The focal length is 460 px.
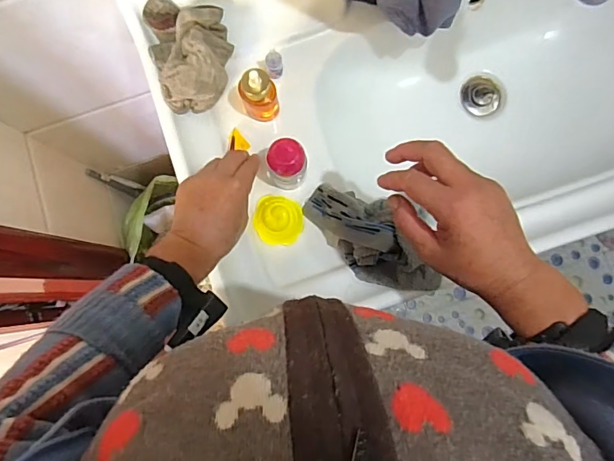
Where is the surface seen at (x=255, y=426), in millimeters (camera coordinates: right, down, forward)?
(-21, 79, 187)

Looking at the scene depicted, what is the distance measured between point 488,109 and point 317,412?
2.246 ft

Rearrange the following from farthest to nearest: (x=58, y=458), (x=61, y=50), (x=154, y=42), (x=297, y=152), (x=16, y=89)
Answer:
(x=16, y=89)
(x=61, y=50)
(x=154, y=42)
(x=297, y=152)
(x=58, y=458)

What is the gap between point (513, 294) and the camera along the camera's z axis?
0.36 m

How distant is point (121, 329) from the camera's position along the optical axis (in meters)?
0.38

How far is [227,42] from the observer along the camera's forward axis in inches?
23.75

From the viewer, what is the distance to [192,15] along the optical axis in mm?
574

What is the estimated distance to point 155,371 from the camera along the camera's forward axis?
9.39 inches

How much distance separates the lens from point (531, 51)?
2.325 feet

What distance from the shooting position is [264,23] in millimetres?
612

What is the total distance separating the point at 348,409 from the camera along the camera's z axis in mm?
189

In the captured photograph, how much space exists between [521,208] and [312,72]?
1.064 ft

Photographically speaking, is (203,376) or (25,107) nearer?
(203,376)

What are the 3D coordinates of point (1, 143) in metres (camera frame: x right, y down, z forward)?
(-0.501, -0.142, 0.763)

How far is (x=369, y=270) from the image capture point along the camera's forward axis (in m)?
0.56

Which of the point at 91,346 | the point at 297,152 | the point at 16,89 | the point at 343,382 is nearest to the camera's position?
the point at 343,382

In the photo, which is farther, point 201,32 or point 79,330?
point 201,32

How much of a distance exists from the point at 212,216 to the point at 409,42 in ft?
1.35

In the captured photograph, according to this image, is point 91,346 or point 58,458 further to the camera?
point 91,346

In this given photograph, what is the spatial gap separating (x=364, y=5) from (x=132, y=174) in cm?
73.0

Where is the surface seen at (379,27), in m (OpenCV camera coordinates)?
(0.102, -0.284, 0.650)

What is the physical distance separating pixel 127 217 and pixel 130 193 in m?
0.10

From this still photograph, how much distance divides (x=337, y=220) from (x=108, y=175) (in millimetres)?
753
